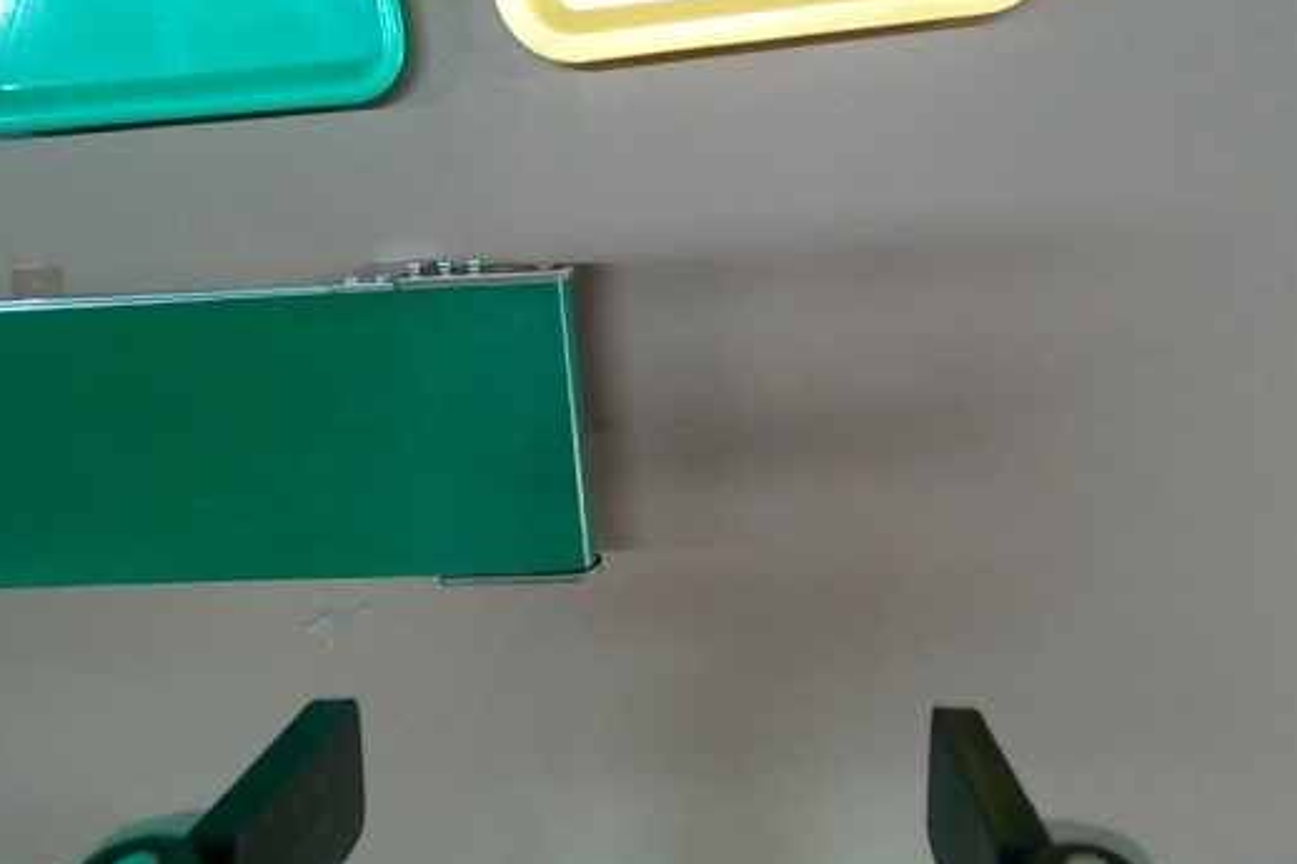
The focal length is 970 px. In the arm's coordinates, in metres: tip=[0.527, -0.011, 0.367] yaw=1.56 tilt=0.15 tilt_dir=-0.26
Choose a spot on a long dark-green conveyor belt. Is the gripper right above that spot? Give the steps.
Long dark-green conveyor belt: at (241, 439)
Spot straight below the gripper: (718, 307)
Gap right in the image ≈ -0.234 m
Gap up in the image ≈ -0.052 m
Image right, in the arm's axes = (cos(yaw), sin(yaw)) = (cos(1.56), sin(1.56)) = (0.011, 1.000)
Image up, in the arm's axes = (-sin(yaw), cos(yaw)) = (-1.000, 0.011)
Move = gap right × image right + gap up × image up = -0.234 × (0.011, 1.000) + (-0.052) × (-1.000, 0.011) = (0.049, -0.235) m
Goal = tip + move = (0.527, -0.011) + (0.049, -0.235) = (0.576, -0.246) m
Distance to move = √(0.049² + (-0.235)²) = 0.240 m
Lined up (within 0.02 m)? 0.240 ≥ 0.02, so no
